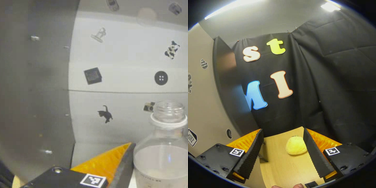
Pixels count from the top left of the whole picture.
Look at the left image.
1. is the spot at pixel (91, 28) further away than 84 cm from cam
no
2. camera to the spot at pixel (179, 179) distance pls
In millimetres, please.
97 mm from the camera.
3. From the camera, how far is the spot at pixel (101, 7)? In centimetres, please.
I'd estimate 34.4 cm.
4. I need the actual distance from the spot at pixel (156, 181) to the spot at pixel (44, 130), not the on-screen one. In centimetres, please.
15.4 cm
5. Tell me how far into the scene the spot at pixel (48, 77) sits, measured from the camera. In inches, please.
Roughly 9.1 in.
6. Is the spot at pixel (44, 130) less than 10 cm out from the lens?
no
